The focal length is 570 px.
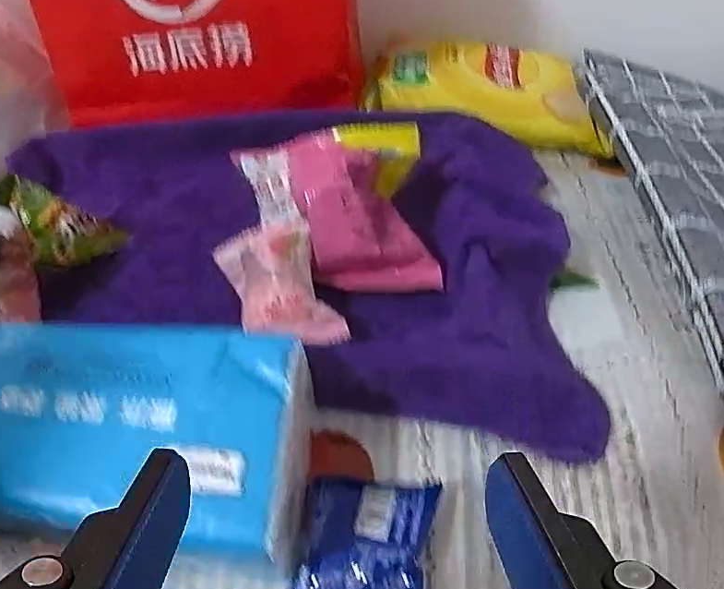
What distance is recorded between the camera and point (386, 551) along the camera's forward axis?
7.61 inches

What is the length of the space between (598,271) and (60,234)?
1.034ft

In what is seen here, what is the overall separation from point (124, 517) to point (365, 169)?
0.754 ft

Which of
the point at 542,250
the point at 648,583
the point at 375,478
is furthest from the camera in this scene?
the point at 542,250

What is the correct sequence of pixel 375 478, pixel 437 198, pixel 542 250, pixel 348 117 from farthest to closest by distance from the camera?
pixel 348 117 > pixel 437 198 > pixel 542 250 > pixel 375 478

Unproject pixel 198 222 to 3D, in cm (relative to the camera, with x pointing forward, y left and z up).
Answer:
(35.2, 10.4, 4.6)

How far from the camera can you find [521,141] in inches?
15.43

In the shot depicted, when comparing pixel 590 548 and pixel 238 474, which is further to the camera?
pixel 238 474

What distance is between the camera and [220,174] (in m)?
0.385

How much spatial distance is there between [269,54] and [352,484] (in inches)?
10.90

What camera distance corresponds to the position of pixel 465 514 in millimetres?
218

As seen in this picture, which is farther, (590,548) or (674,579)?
(674,579)

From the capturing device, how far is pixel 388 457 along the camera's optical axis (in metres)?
0.239

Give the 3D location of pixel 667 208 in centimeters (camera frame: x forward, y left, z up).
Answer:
(28.7, -17.3, 5.0)

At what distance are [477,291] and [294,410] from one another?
0.341 feet

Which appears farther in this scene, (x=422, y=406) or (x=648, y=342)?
(x=648, y=342)

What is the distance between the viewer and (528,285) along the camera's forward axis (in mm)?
279

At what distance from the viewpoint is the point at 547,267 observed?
274 millimetres

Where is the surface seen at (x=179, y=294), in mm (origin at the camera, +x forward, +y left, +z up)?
(308, 102, 1)

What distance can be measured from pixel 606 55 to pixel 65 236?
1.492ft

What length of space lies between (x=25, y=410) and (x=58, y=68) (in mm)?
294

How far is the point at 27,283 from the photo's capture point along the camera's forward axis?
28.2cm

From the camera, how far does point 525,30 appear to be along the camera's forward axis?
45.4 cm
